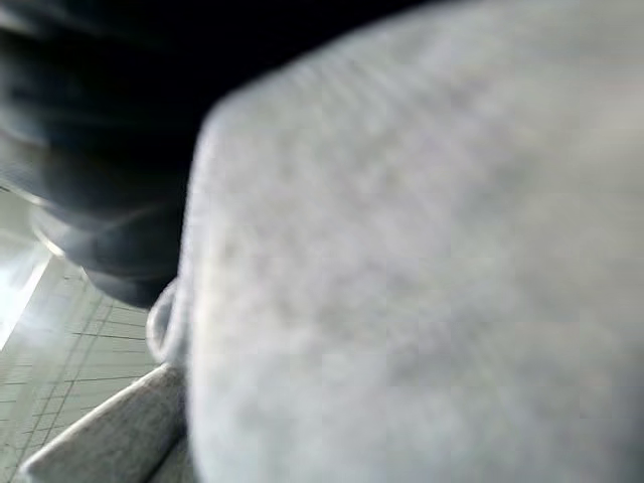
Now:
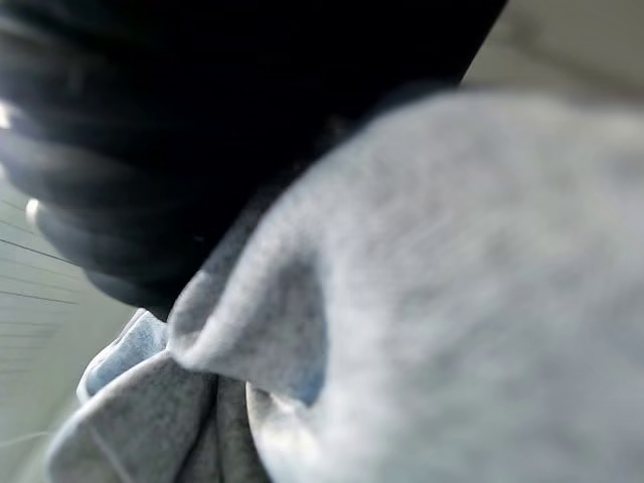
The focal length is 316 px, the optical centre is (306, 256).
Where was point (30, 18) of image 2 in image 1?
on the gripper
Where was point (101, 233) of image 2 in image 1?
on the gripper
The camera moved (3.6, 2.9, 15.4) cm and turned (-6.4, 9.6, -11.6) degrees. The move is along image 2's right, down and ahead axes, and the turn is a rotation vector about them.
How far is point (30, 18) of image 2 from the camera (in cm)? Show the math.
Match in image 1: it moves with the camera, so can't triangulate
Estimated depth ≈ 4.9 cm
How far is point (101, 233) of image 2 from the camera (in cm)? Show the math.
Match in image 1: it moves with the camera, so can't triangulate
Estimated depth ≈ 7.1 cm
